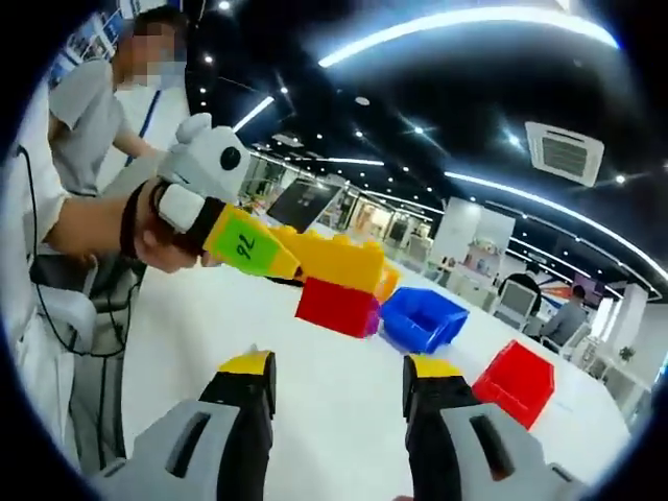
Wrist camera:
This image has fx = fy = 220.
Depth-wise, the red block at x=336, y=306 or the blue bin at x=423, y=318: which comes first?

The red block.

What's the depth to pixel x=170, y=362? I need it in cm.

13.1 centimeters.

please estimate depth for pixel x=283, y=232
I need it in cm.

10.3 centimeters.

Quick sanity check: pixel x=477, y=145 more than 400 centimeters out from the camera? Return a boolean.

False

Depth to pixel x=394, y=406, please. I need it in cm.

18.8 centimeters.

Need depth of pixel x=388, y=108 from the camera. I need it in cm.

273.4 centimeters.

